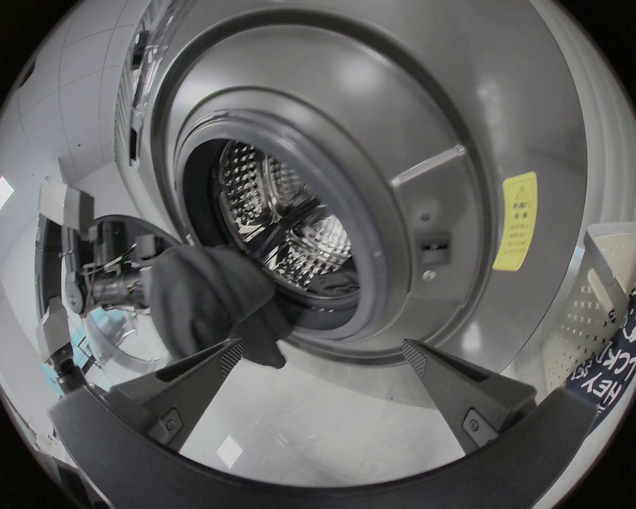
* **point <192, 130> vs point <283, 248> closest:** point <192, 130>
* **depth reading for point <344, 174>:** 0.093m
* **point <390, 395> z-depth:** 0.299m
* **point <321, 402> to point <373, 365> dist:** 0.330m
